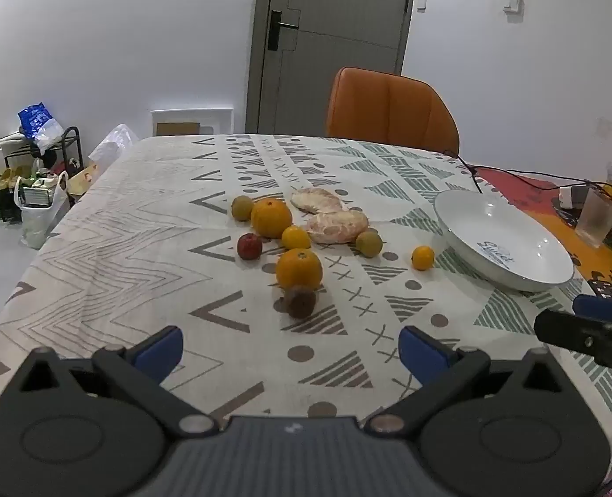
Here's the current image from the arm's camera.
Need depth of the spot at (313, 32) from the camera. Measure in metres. 1.480
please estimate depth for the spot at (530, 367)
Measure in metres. 0.072
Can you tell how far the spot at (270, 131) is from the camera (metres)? 1.760
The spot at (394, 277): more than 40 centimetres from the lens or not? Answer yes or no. No
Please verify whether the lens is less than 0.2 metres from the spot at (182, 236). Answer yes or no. No
